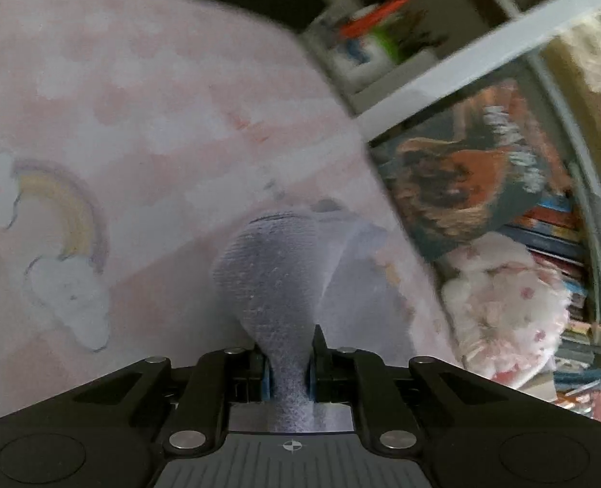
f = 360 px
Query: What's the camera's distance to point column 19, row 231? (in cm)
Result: 11.6 cm.
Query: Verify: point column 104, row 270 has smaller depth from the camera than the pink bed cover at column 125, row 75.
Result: Yep.
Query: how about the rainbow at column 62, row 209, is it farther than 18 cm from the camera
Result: Nope.
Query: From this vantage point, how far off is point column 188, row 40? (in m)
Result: 0.264 m.
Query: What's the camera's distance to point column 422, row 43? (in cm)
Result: 61.7 cm.
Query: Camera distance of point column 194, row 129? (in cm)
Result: 22.7 cm.
